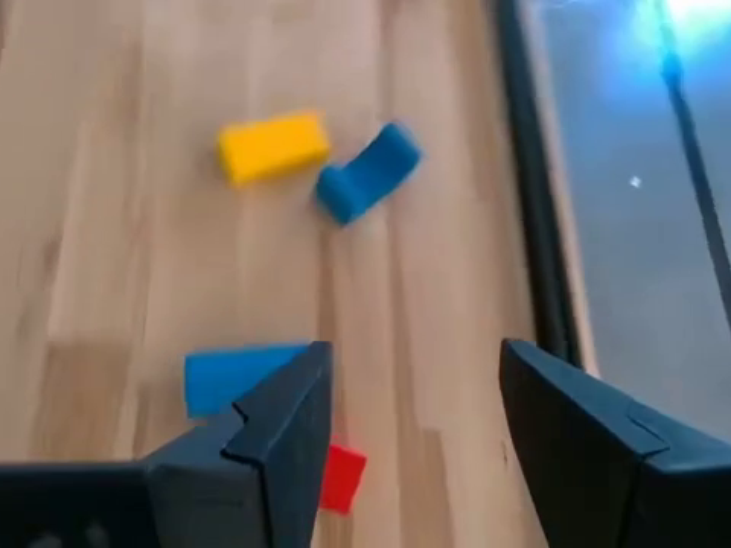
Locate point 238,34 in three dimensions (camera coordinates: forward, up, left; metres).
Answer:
(0.327, 0.159, 0.084)

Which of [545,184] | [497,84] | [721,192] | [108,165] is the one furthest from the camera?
[721,192]

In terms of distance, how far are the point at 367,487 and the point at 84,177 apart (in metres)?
0.230

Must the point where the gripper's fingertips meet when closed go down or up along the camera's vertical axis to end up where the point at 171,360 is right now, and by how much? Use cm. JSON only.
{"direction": "down", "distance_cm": 2.6}

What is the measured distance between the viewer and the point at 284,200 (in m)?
0.302

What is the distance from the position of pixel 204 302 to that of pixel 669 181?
71.45 inches

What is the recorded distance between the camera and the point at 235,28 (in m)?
0.328

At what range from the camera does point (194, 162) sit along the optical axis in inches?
11.54

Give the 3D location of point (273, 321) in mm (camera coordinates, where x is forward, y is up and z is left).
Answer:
(279, -27, 52)

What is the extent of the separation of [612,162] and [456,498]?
1.619 meters

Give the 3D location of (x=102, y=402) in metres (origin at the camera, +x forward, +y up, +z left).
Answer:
(0.244, -0.063, 0.130)

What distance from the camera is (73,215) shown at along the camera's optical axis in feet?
0.874

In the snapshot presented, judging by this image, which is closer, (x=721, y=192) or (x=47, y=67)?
(x=47, y=67)

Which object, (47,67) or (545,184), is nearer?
(47,67)

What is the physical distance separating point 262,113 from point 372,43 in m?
0.103

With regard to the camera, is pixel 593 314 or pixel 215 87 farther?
pixel 593 314

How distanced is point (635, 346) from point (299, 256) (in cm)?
141.6

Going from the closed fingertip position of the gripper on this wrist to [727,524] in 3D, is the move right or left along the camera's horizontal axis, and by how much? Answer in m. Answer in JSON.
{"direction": "right", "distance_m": 0.021}

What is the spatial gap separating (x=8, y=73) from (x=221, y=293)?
17.3 cm

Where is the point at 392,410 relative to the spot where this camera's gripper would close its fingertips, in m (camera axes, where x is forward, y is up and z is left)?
(0.173, -0.059, -0.003)

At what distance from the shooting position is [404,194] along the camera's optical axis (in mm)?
326

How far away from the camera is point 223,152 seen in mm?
287

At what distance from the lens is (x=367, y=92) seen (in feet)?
1.121

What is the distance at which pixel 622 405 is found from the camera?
7.3 centimetres

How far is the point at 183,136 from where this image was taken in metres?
0.296

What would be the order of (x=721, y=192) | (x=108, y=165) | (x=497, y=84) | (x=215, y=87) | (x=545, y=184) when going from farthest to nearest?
(x=721, y=192)
(x=497, y=84)
(x=545, y=184)
(x=215, y=87)
(x=108, y=165)

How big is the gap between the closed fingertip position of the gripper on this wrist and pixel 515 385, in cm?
2.2
